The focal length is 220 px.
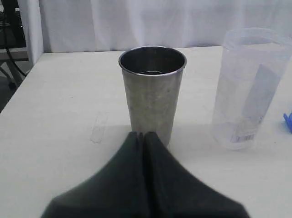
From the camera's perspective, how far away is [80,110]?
436mm

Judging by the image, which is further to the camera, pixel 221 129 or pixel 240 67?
pixel 221 129

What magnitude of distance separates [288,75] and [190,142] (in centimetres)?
34.4

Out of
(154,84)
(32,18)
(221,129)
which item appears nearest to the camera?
(154,84)

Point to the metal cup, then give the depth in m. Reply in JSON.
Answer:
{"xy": [152, 90], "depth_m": 0.273}

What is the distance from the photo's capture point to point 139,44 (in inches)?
26.49

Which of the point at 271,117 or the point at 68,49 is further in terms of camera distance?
the point at 68,49

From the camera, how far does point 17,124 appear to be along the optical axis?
405mm

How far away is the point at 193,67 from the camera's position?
1.897ft

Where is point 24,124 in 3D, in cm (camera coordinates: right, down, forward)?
(-21.5, 4.6, 40.5)

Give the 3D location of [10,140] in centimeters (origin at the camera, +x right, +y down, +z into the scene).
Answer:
(-22.1, 6.9, 37.2)

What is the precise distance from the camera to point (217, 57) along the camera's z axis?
62.6 cm

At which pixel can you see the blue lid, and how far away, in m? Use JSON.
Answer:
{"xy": [288, 122], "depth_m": 0.396}

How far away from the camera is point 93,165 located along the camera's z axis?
0.328 metres

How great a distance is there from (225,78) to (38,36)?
521mm

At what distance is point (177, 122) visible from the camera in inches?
15.99

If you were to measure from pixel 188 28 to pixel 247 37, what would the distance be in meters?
0.361

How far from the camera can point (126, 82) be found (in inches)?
11.20

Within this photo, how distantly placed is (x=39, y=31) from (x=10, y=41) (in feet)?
0.903
